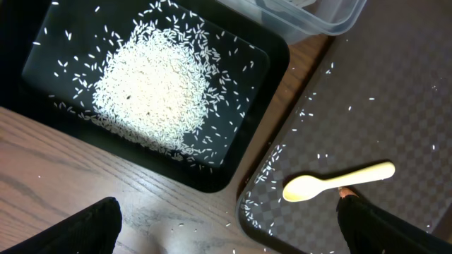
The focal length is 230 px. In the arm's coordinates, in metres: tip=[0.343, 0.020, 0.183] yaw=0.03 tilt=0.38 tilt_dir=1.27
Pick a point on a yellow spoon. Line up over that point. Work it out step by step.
Yellow spoon: pixel (304, 188)
Going straight down, the gripper lands at: (207, 139)
Offset right in the picture ≈ 0.125 m
Offset up in the picture ≈ -0.065 m
Picture right, in the arm's axes = (cos(yaw), sin(yaw)) = (cos(0.03), sin(0.03)) = (1.000, 0.030)
Picture up, in the arm's axes = (-sin(yaw), cos(yaw)) = (-0.030, 1.000)
Move = offset right × picture right + offset up × picture up = 0.125 × (1.000, 0.030) + (-0.065) × (-0.030, 1.000) = (0.127, -0.061) m
Target = tip + move = (0.343, 0.020) + (0.127, -0.061) = (0.470, -0.041) m
Length of the move = √(0.127² + (-0.061)²) = 0.141 m
Lined up to begin with (within 0.02 m)? 0.141 ≥ 0.02, so no
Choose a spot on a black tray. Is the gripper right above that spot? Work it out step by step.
Black tray: pixel (24, 14)
Going straight down, the gripper lands at: (207, 139)
Offset right in the picture ≈ -0.184 m
Offset up in the picture ≈ 0.133 m
Picture right, in the arm's axes = (cos(yaw), sin(yaw)) = (cos(0.03), sin(0.03)) = (1.000, 0.030)
Picture up, in the arm's axes = (-sin(yaw), cos(yaw)) = (-0.030, 1.000)
Move = offset right × picture right + offset up × picture up = -0.184 × (1.000, 0.030) + 0.133 × (-0.030, 1.000) = (-0.188, 0.127) m
Target = tip + move = (0.343, 0.020) + (-0.188, 0.127) = (0.155, 0.147) m
Length of the move = √((-0.188)² + 0.127²) = 0.227 m
Lined up (within 0.02 m)? 0.227 ≥ 0.02, so no
